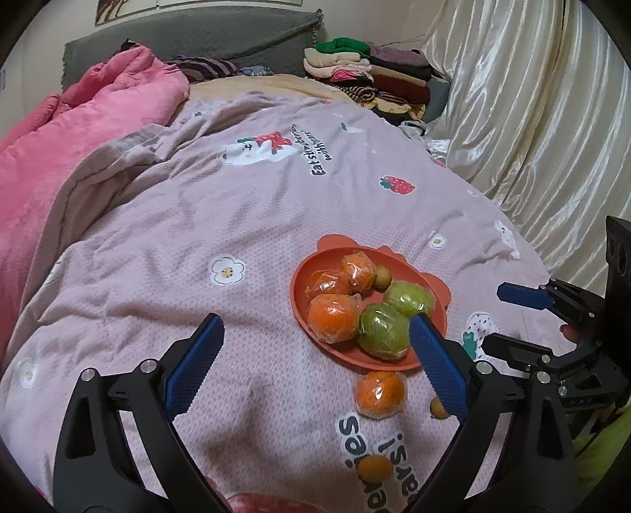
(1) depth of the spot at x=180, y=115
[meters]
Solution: About 0.545 meters.
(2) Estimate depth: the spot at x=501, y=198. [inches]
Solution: About 46.6 inches.
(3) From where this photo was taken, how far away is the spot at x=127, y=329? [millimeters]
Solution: About 159 millimeters.
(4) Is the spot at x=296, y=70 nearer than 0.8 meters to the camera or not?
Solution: No.
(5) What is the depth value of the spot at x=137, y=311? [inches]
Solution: About 6.5 inches.
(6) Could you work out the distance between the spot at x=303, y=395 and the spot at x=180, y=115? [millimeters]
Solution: About 747 millimeters.
